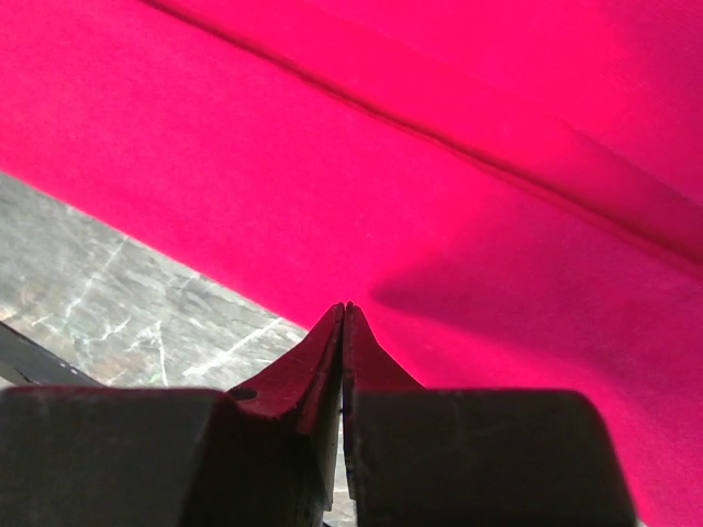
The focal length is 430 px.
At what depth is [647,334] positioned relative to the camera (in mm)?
124

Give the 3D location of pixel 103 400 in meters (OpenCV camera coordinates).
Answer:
(-0.020, 0.011, 0.034)

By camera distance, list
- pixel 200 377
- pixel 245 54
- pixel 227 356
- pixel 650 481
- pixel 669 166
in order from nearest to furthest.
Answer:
pixel 669 166, pixel 245 54, pixel 650 481, pixel 227 356, pixel 200 377

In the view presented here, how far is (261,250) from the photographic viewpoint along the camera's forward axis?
0.172 metres

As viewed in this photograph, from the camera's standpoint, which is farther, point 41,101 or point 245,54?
point 41,101

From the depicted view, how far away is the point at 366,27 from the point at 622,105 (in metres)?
0.064

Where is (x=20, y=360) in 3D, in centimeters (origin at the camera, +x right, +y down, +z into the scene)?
(-30.9, 9.0, 38.7)

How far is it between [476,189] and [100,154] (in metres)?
0.149

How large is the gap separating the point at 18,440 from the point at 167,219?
161mm

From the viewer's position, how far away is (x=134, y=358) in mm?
293

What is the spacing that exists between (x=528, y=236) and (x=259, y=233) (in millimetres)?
98

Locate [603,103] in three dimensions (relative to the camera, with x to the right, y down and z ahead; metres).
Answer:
(0.056, -0.036, 0.098)

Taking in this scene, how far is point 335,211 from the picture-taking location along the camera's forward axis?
148mm

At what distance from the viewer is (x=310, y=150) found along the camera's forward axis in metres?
0.137

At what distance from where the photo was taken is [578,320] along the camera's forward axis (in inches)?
5.20

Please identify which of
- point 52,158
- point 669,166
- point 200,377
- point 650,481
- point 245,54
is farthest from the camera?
point 200,377

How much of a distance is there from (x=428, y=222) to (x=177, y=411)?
4.34 inches

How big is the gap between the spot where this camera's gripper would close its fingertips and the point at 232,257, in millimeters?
61

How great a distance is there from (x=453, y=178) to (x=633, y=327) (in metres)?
0.069

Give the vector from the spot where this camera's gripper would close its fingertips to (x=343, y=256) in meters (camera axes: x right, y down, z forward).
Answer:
(-0.001, -0.020, 0.009)

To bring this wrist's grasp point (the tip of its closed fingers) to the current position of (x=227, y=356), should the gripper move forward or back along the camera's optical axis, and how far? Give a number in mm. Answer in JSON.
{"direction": "forward", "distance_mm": 91}

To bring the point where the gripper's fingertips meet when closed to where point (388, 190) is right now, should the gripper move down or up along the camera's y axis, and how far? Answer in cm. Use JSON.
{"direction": "up", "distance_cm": 4.0}

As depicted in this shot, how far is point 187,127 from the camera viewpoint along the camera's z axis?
0.492 feet

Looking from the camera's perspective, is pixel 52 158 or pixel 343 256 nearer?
pixel 343 256

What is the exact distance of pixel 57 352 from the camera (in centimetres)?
34.7

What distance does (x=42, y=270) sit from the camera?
267mm

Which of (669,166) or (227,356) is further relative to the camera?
(227,356)
